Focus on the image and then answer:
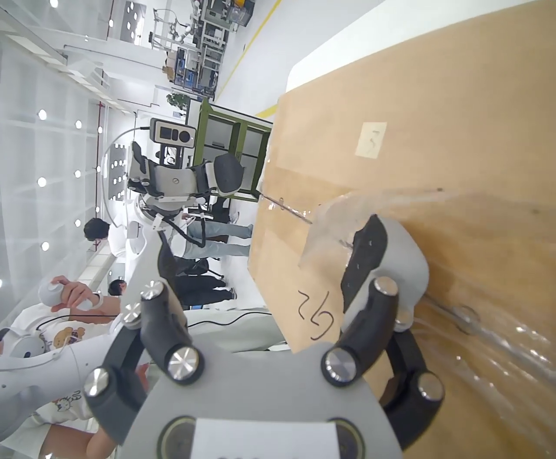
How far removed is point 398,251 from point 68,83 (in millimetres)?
7105

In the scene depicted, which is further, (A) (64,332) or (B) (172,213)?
(A) (64,332)

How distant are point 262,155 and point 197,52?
4340 millimetres

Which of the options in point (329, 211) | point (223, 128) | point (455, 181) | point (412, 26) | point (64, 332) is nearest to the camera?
point (455, 181)

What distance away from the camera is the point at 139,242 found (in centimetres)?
35.0

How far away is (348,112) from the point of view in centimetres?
14.0

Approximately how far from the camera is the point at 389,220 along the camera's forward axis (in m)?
0.092

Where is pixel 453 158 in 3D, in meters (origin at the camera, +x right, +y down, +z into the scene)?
(0.077, -0.027, 0.081)

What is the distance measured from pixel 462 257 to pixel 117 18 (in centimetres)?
735.1

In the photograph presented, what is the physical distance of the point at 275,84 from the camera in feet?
6.983

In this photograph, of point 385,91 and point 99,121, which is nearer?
point 385,91

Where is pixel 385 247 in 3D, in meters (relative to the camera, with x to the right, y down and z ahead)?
(0.045, 0.010, 0.079)

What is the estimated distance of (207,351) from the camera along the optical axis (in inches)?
2.43

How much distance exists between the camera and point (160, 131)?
11.95 inches

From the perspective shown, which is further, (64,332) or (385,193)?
(64,332)

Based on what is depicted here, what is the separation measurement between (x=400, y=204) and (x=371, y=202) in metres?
0.018

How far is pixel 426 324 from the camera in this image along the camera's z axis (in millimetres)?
89

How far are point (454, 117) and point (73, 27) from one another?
6816 mm

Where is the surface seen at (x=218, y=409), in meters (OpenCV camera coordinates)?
(-0.012, 0.046, 0.049)

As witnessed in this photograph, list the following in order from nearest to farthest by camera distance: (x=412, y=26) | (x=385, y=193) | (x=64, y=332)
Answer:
1. (x=385, y=193)
2. (x=412, y=26)
3. (x=64, y=332)

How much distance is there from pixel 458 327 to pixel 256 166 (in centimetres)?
185.1

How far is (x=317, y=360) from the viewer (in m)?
0.059

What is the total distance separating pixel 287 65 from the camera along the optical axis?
194.6cm
